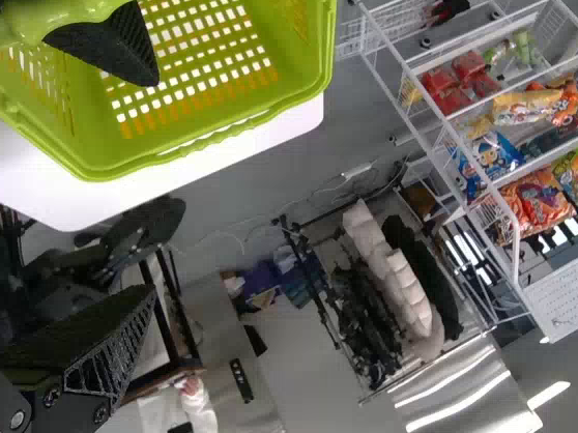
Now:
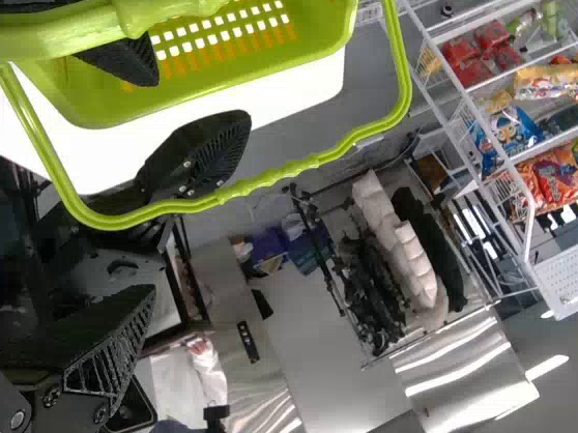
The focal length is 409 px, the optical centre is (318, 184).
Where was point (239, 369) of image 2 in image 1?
[232, 410]
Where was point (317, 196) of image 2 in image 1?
[307, 227]
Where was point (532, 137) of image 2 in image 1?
[514, 161]
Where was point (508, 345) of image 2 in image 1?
[507, 373]
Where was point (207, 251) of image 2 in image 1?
[198, 287]
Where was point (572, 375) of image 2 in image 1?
[573, 401]
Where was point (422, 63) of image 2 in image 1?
[403, 93]
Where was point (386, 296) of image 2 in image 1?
[381, 327]
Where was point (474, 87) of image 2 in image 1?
[455, 114]
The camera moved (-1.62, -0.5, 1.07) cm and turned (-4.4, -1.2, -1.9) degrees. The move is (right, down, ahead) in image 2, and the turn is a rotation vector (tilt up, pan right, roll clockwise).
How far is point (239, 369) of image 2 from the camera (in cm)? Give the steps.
In image 1: (232, 410)
Lens distortion: small
Without the rotation = (232, 410) rotated by (4.4, 1.2, 1.9) degrees = (237, 367)
Parallax in x = 237 - 239 = -2 px, too small to triangulate
Depth: about 353.6 cm
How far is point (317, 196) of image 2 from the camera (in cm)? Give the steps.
In image 1: (307, 227)
Lens distortion: small
Without the rotation = (307, 227) rotated by (4.4, 1.2, 1.9) degrees = (315, 195)
Parallax in x = 315 - 317 = -2 px, too small to triangulate
Depth: about 385.2 cm
